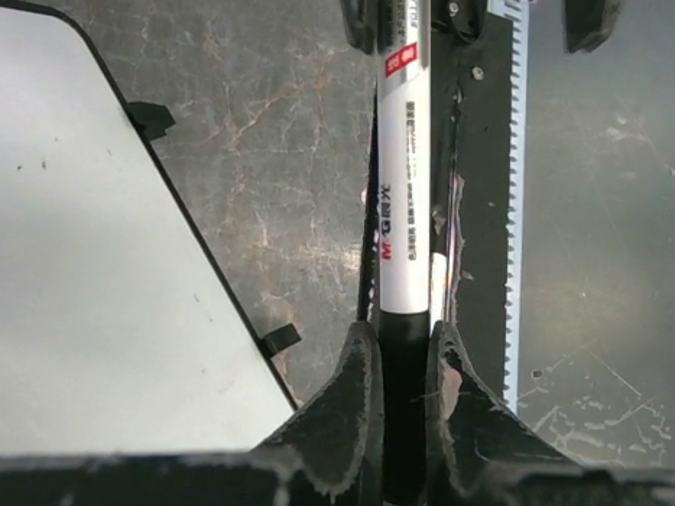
In this picture, how far from the camera is the spot at pixel (71, 362)? Answer in a sentence. The camera sees the spot at pixel (71, 362) at a depth of 0.264m.
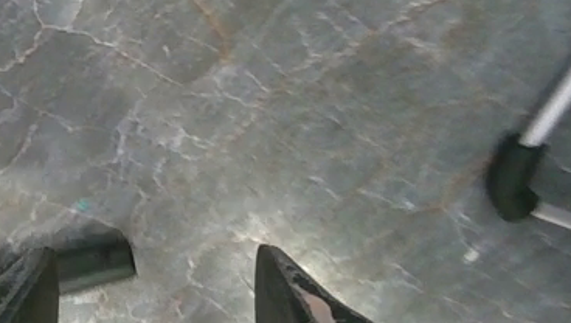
In this picture, how far from the camera is the spot at pixel (149, 270)? Answer in a sentence. The camera sees the spot at pixel (149, 270) at a depth of 0.188m.
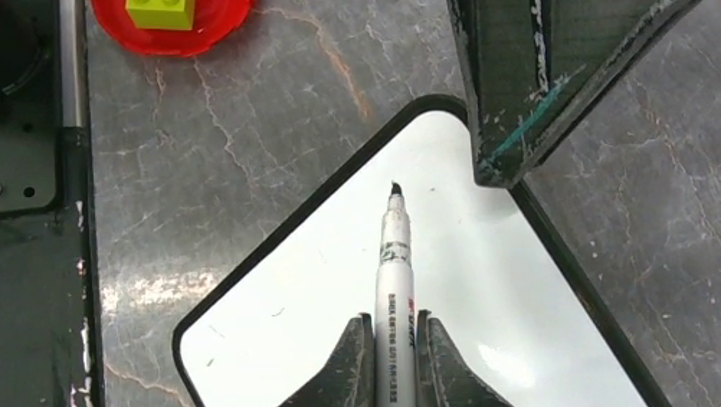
In this picture, how far from the camera is the spot at pixel (220, 249)? Answer in a sentence. The camera sees the spot at pixel (220, 249) at a depth of 0.367m.
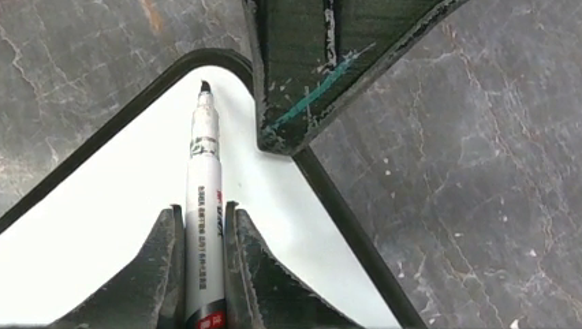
In this picture, how far from the camera is the spot at pixel (261, 220)? Answer in a sentence. The camera sees the spot at pixel (261, 220) at a depth of 0.200m.
